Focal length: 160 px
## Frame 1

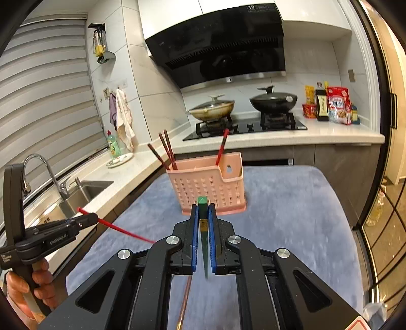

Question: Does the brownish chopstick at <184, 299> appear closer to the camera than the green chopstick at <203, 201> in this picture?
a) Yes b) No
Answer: b

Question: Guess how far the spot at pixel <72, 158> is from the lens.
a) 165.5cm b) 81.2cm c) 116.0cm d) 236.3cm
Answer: b

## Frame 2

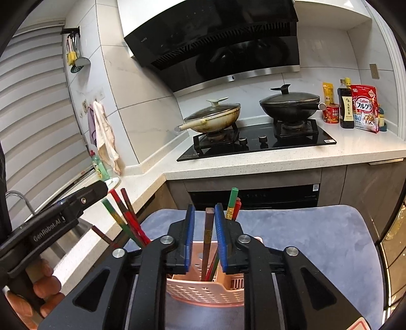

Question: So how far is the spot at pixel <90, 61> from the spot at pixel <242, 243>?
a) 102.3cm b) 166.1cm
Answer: a

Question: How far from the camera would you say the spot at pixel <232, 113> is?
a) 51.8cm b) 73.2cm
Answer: b

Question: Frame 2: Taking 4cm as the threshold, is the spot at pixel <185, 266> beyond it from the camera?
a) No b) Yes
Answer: b

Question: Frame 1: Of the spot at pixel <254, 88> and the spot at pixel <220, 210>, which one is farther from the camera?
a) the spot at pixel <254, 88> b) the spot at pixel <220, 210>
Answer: a

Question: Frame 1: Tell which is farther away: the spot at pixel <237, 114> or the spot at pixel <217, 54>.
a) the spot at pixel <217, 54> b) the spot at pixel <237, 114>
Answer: b

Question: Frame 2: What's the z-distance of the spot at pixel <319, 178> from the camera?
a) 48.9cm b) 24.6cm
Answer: a

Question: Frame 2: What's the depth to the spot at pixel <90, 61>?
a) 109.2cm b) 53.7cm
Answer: b

